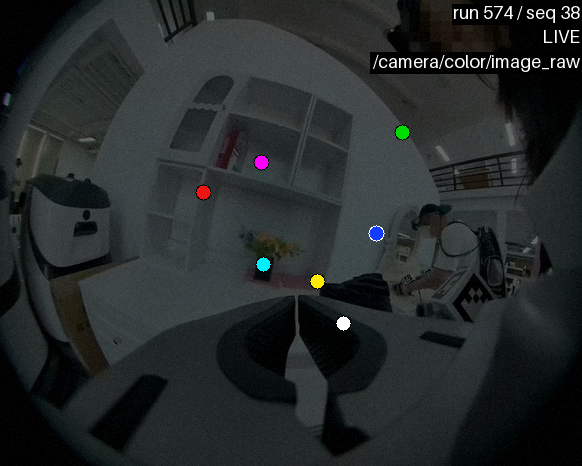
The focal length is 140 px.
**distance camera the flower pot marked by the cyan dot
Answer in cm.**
69.4

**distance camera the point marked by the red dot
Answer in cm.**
57.6

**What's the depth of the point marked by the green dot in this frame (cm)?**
115.8

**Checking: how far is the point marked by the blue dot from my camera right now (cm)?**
109.6

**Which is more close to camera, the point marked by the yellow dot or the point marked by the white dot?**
point marked by the white dot

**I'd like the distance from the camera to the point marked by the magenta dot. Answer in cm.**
81.4

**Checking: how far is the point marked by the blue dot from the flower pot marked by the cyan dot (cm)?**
97.5

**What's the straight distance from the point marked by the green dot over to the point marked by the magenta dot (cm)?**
170.3

